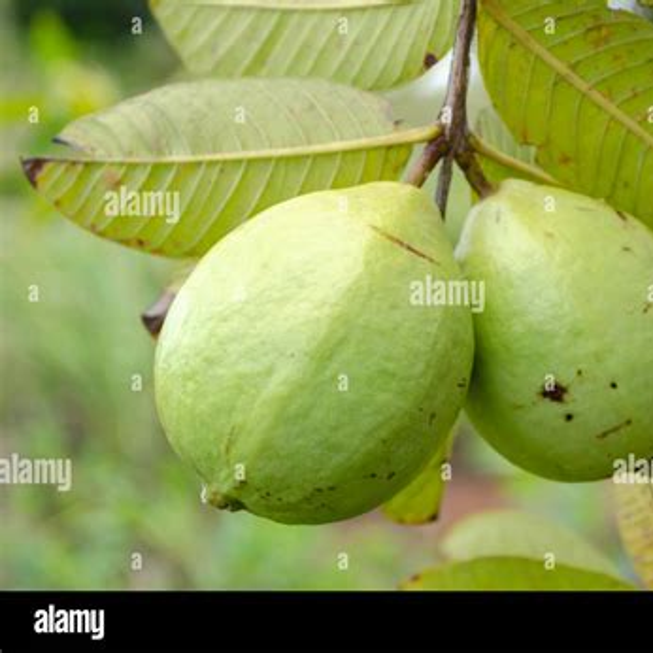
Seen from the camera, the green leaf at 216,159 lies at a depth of 49.5 cm.
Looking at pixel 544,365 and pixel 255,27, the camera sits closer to pixel 544,365.
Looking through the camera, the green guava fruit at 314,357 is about 43.0 cm away.
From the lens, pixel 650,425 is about 46.0 cm away.
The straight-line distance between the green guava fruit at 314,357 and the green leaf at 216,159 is 9.0 cm.
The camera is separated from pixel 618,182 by 50.2 cm.
